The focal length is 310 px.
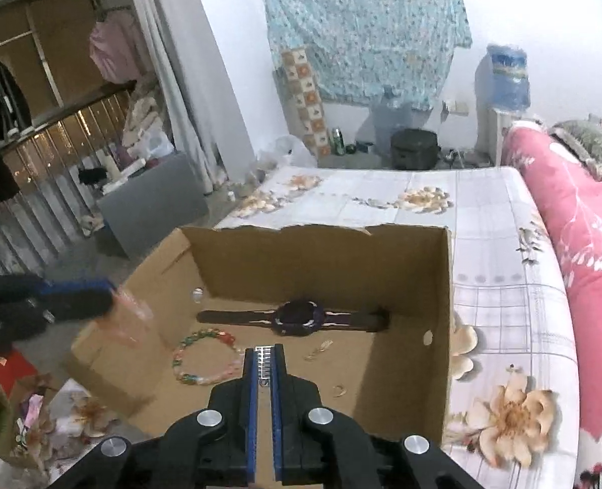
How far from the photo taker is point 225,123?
1.80 meters

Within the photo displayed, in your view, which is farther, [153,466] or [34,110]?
[34,110]

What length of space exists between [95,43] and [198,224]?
1963 millimetres

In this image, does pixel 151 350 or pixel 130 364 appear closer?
pixel 130 364

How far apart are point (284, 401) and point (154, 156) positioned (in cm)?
177.1

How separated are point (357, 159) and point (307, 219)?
158.6cm

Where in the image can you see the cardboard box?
[444, 312]

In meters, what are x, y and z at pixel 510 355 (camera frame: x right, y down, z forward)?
(0.204, 0.096, 0.232)

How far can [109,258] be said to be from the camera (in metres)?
1.63

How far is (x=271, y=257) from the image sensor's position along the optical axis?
1.083ft

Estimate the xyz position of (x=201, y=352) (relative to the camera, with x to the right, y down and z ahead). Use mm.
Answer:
(-114, 124, 328)

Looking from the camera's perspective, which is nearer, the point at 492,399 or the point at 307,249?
the point at 492,399

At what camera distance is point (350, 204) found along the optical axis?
544 millimetres

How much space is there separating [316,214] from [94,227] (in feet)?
7.43

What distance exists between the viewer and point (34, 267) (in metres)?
1.78

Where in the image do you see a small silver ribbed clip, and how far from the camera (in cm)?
(263, 357), 10.6 cm

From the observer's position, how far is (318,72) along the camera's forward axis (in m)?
1.91

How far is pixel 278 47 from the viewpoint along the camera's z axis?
187.8cm

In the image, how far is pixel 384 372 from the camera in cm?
26.5
